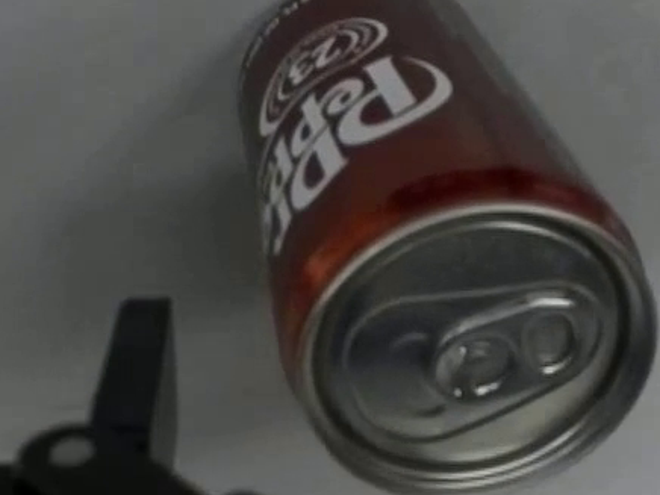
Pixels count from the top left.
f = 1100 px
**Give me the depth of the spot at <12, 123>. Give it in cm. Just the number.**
24.7

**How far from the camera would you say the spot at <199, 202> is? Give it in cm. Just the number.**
26.4

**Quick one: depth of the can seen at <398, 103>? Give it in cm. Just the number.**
17.8

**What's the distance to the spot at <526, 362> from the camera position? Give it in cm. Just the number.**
16.7

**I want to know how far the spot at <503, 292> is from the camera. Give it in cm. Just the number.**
16.1

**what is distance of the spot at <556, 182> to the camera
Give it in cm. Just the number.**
15.9

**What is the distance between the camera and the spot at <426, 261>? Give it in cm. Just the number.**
15.7

